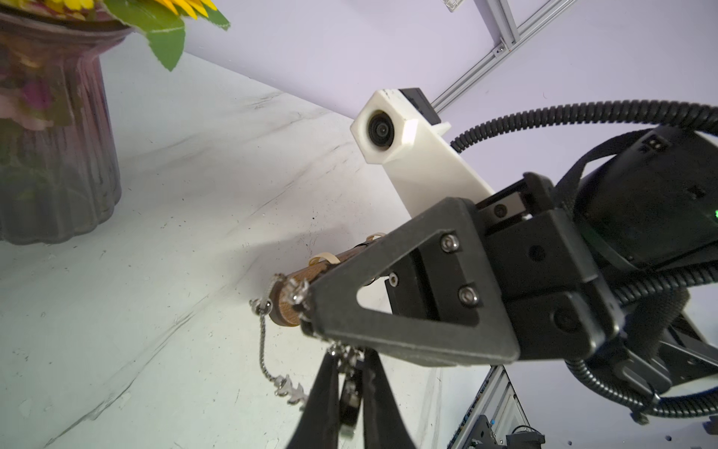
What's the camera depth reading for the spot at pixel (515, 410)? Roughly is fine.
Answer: 65 cm
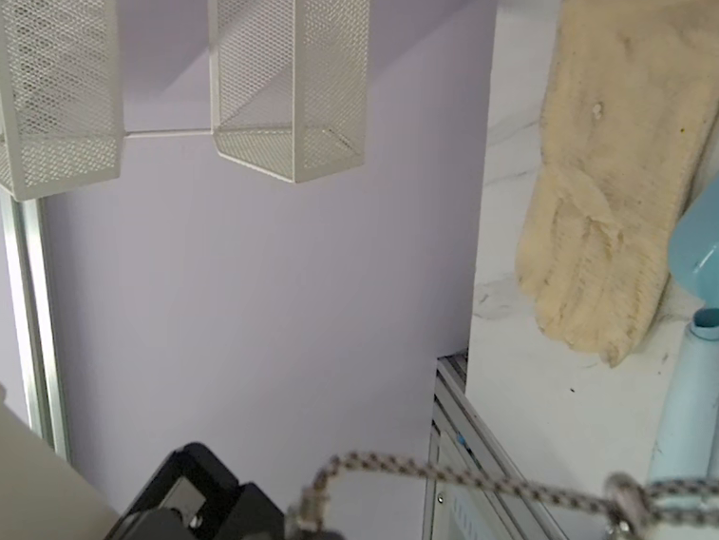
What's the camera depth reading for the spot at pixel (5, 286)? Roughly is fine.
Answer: 53 cm
